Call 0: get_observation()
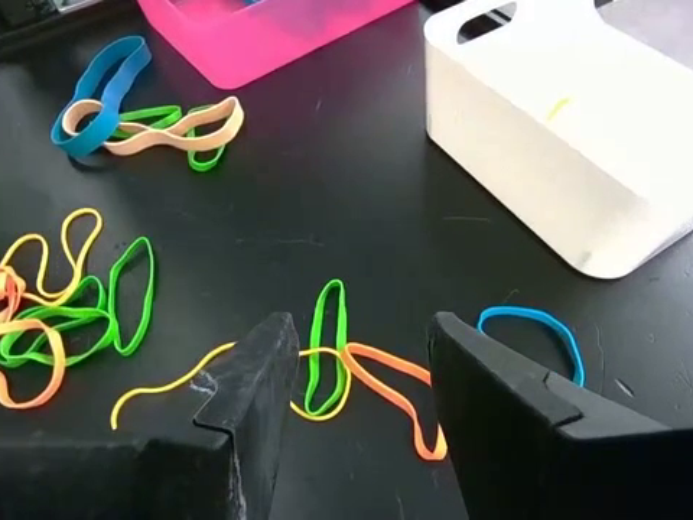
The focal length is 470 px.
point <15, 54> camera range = 0.45 meters
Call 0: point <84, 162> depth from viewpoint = 0.36 meters
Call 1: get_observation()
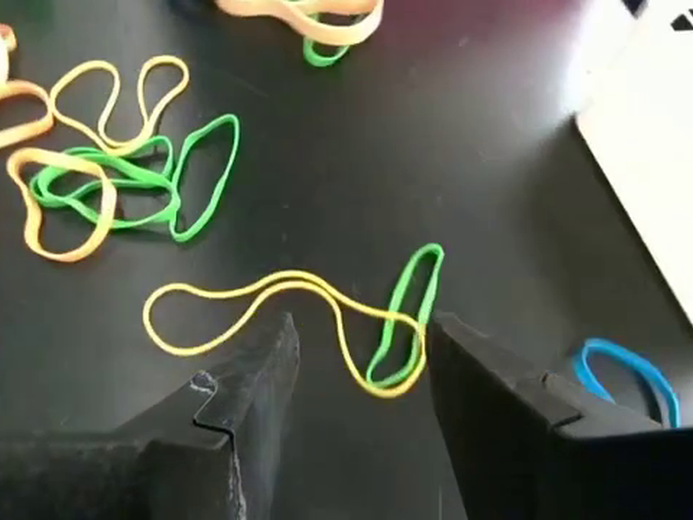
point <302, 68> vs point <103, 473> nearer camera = Point <103, 473>
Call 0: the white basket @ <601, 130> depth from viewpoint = 0.34 meters
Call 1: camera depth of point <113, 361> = 0.20 meters
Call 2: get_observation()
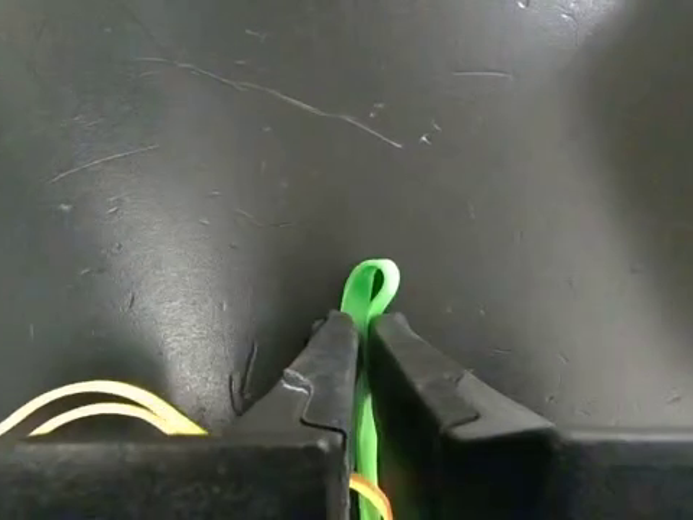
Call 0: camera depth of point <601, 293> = 0.28 meters
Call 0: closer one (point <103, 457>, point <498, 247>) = Point <103, 457>
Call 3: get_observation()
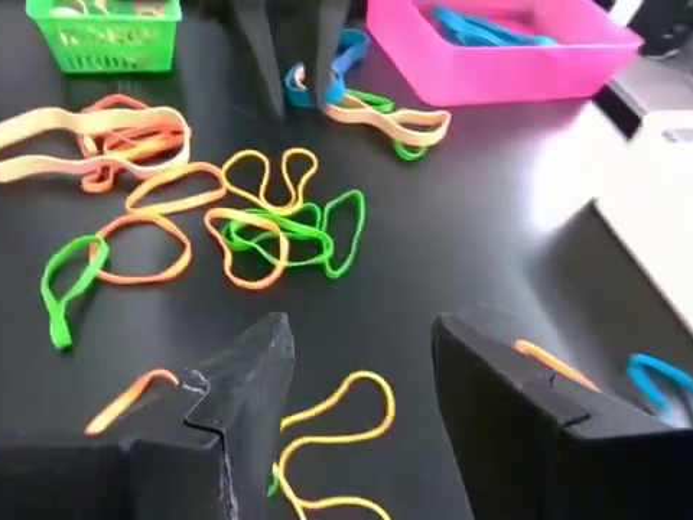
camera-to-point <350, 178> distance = 0.38 meters
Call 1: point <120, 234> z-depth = 0.23 meters
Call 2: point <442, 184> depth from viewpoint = 0.10 meters
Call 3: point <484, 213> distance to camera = 0.39 meters
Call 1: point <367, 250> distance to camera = 0.25 meters
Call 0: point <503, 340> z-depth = 0.27 meters
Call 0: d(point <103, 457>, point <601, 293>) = 0.30 meters
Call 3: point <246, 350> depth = 0.08 meters
